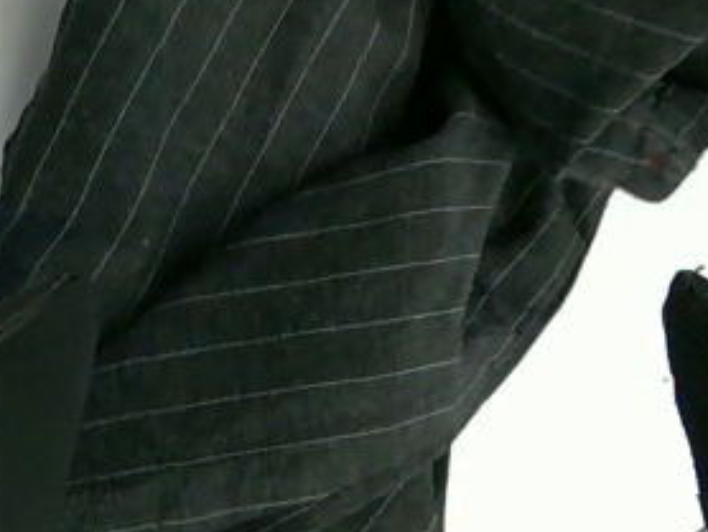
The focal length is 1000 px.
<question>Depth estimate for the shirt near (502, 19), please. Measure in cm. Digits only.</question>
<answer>24.2</answer>
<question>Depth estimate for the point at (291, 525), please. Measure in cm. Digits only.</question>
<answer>21.8</answer>
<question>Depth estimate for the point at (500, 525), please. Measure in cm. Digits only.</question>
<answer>35.4</answer>
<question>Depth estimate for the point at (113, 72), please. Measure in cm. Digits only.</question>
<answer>22.1</answer>
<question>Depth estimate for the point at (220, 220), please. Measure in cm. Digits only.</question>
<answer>23.8</answer>
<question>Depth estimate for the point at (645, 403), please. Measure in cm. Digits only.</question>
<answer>38.4</answer>
